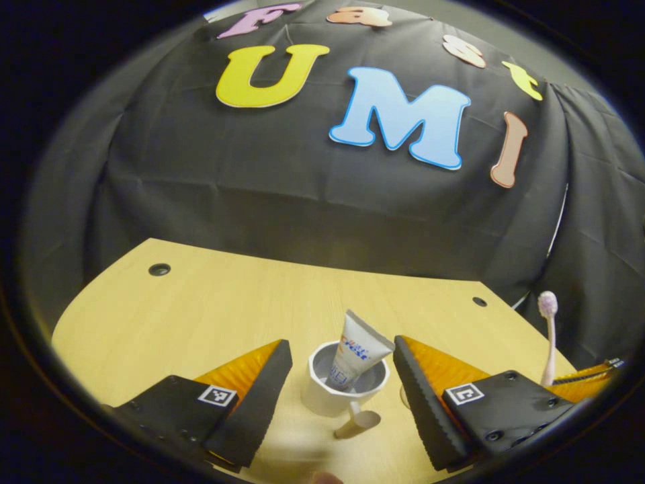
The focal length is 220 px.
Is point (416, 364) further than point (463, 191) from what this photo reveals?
No

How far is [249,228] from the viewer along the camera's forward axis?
2.502 feet

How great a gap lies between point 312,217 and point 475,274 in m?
0.756

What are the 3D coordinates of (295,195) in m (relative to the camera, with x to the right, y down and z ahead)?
(-0.094, -0.184, 0.728)

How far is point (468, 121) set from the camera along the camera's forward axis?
1.887ft

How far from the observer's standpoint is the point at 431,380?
7.7cm

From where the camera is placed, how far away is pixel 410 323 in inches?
19.52

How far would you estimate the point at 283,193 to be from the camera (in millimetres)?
723

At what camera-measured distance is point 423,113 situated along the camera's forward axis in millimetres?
615

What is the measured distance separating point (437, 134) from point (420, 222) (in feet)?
1.348

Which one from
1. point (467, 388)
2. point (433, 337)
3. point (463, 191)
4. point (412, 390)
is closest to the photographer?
point (467, 388)

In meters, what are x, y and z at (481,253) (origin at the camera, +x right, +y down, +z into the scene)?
(0.669, 0.054, 0.729)

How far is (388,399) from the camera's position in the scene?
0.285 m

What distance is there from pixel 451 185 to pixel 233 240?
876 millimetres

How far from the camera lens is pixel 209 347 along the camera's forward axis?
32.1 cm

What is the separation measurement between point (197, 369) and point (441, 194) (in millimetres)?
937

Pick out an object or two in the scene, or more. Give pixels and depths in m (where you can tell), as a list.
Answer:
- white toothpaste tube [360,343]
- white cup [323,400]: 0.206 m

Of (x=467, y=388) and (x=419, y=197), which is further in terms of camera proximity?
(x=419, y=197)
